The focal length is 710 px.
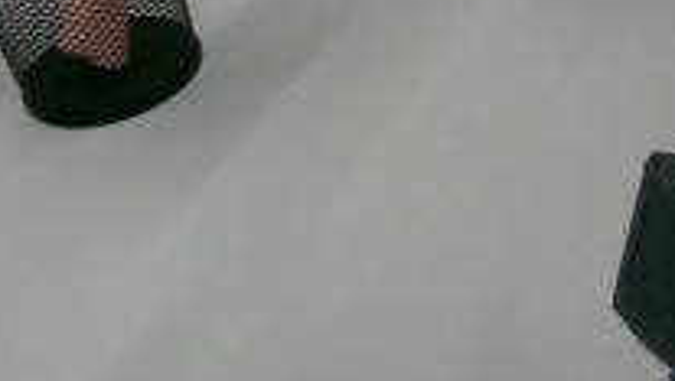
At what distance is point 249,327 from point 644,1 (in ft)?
0.704

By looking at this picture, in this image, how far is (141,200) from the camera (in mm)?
241

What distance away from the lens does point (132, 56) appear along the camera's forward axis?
0.897 ft

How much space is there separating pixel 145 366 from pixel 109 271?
0.041m

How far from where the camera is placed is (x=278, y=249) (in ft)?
0.709

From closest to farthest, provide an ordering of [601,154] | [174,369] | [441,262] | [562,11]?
[174,369] → [441,262] → [601,154] → [562,11]

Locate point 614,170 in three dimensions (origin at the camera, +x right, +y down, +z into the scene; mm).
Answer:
(83, -6, 229)

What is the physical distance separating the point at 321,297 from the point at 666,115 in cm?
13.2

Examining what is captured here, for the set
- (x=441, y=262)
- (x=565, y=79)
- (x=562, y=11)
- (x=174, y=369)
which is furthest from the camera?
(x=562, y=11)

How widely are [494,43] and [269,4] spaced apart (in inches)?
4.42

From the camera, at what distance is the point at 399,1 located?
32.9cm

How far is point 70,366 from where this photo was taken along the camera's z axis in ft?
0.620

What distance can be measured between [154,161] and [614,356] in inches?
6.45

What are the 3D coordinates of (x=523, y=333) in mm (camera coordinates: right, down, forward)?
(46, 36, 185)

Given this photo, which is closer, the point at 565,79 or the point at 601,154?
the point at 601,154

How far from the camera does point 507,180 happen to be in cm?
23.0

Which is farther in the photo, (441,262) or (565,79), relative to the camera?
(565,79)

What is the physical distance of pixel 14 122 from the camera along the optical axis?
0.951 feet

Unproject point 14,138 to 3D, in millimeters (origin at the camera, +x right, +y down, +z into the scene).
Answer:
(-135, -22, 281)

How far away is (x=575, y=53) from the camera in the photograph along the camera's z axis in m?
0.280

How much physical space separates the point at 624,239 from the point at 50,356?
0.539ft

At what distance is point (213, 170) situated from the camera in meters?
0.250

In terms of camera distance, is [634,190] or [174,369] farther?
[634,190]
